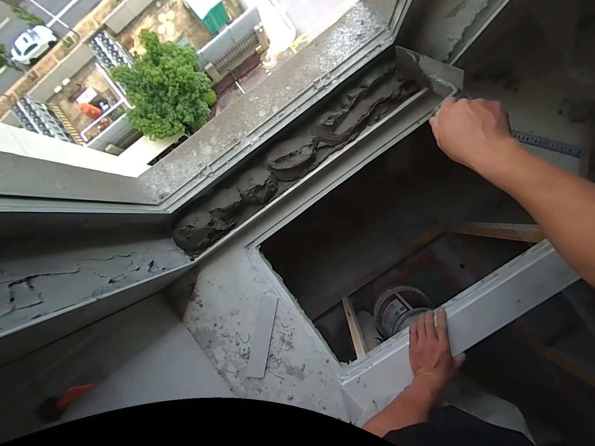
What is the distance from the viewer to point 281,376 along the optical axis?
0.74m

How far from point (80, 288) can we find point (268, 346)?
478 millimetres

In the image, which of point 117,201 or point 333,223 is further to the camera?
point 333,223

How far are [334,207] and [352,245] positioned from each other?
253mm

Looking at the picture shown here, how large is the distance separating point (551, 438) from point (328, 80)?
83.39 inches

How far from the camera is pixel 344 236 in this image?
4.936ft

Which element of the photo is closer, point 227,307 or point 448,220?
point 227,307

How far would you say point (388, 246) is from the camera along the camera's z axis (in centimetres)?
152.3

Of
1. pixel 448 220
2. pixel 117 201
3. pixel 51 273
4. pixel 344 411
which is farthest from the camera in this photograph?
pixel 448 220

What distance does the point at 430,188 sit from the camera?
1.41 meters

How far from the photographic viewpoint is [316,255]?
1.49 m

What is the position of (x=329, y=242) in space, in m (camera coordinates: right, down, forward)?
(0.180, 0.107, 1.490)

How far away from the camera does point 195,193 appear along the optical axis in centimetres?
67.1

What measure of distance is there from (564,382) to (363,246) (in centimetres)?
126.9

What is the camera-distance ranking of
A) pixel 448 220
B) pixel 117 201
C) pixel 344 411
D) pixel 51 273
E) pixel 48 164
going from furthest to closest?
1. pixel 448 220
2. pixel 344 411
3. pixel 117 201
4. pixel 48 164
5. pixel 51 273

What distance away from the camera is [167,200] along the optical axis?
698 millimetres

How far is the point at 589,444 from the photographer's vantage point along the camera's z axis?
129.5 centimetres

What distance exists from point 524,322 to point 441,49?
1768mm

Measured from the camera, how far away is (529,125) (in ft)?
2.15

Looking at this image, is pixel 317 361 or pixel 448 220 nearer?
pixel 317 361

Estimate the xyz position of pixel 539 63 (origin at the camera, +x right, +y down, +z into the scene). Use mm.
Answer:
(564, -372, 620)

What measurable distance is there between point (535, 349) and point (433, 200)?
109.5 cm

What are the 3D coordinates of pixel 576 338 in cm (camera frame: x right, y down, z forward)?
(145.3, 60.0, 138.9)
